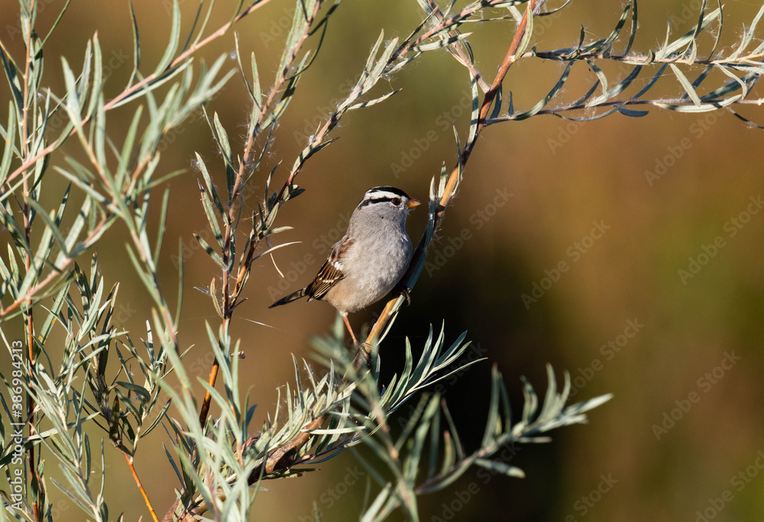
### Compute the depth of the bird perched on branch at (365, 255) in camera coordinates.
444 mm

